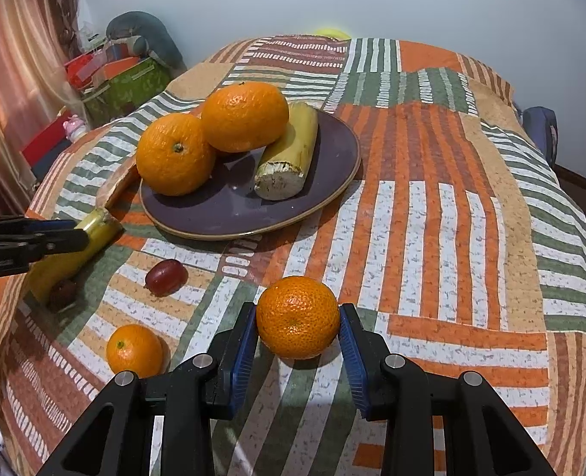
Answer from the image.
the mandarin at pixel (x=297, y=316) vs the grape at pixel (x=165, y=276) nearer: the mandarin
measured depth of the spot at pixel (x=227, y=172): 22.3 centimeters
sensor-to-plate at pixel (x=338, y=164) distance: 19.7 centimeters
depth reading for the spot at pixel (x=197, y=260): 16.9 centimeters
